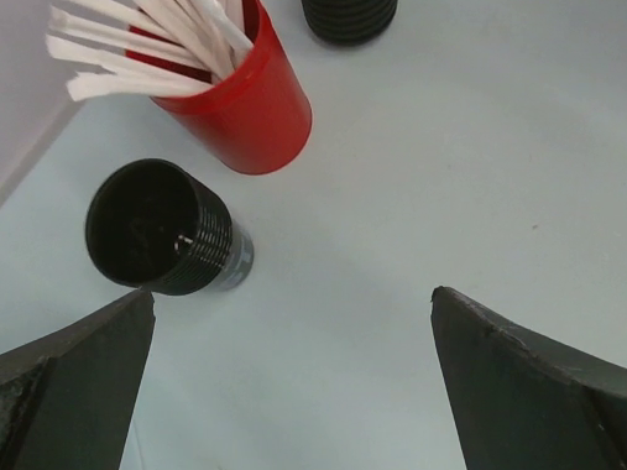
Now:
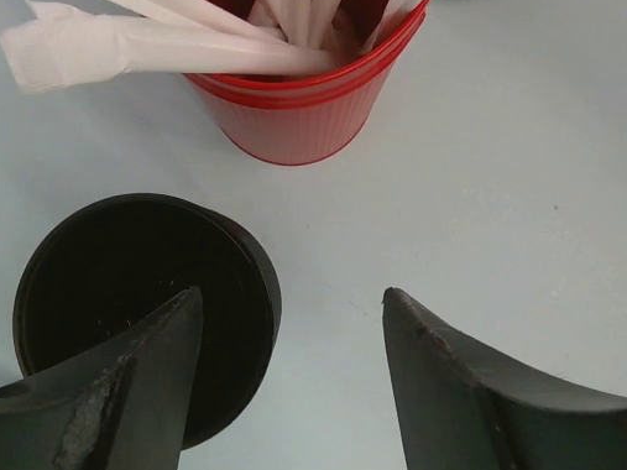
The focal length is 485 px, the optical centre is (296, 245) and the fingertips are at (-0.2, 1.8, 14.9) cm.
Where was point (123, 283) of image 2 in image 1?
[153, 238]
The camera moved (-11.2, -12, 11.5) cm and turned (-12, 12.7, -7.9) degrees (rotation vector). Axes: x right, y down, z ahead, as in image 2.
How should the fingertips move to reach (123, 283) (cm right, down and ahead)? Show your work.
In image 1: (153, 238)
Lens distortion: small
With the camera's turn undone = (153, 238) rotated by (12, -12.7, 7.9) degrees = (29, 98)
Disparity in y = 98 - 283 = -185 px
Pixels from centre = 98 - 245 = -147 px
Depth = (focal length × move down - pixels from centre × move ahead) / disparity = (485 × (-12) - (-147) × 11.5) / (-185) = (-5820 - (-1690.5)) / (-185) = -4129.5 / (-185) = 22.3 cm
Right of the camera = (x - centre x) × depth / focal length = (123 - 296) × 22.3 / 485 = -8.0 cm
Down from the camera = (y - centre y) × depth / focal length = (283 - 245) × 22.3 / 485 = 1.7 cm
From the fingertips = (right, down, depth) - fingertips = (-8.0, 1.7, 22.3) - (-0.2, 1.8, 14.9) = (-7.8, -0.1, 7.4) cm
Between the fingers? no
